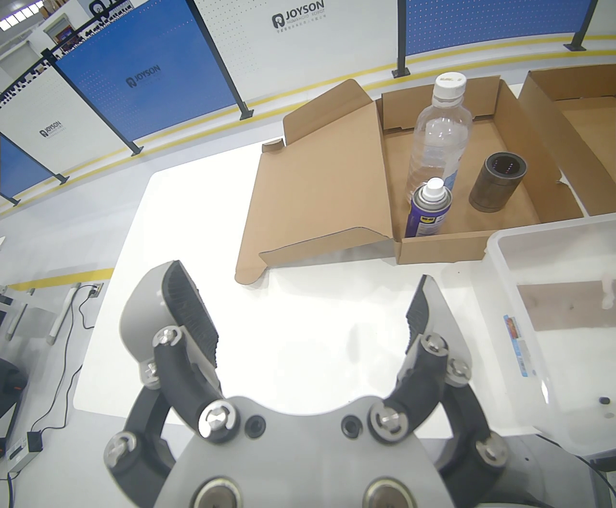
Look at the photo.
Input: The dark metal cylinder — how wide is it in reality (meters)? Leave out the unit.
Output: 0.05
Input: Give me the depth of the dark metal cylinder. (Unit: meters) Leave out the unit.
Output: 0.29
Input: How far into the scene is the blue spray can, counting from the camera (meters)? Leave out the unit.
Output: 0.26
